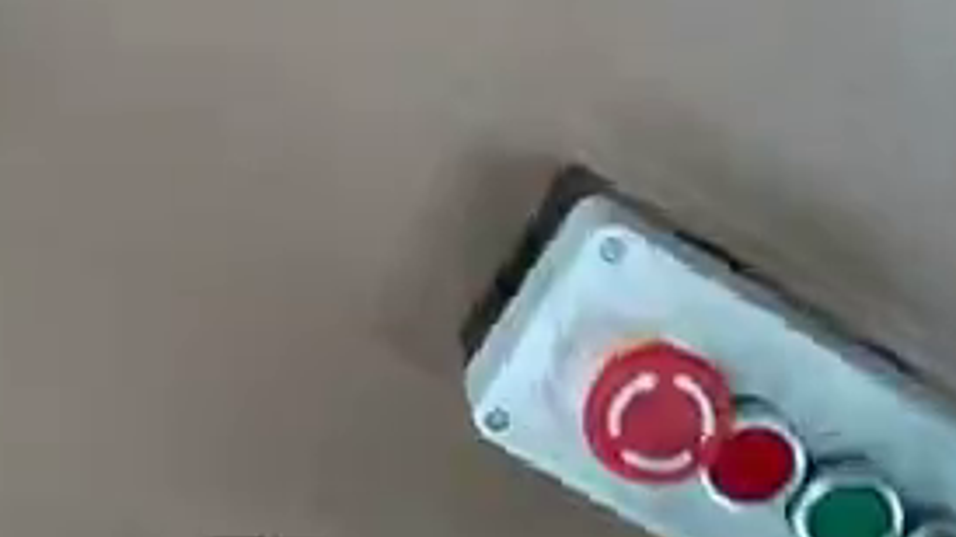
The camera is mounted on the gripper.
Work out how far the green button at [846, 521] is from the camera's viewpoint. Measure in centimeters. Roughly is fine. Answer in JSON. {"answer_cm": 36}
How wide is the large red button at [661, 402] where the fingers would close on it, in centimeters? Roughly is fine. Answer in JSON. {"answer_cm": 3}
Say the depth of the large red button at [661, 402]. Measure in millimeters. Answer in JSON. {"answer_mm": 349}
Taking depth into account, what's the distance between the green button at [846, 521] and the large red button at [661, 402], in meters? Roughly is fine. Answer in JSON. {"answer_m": 0.06}
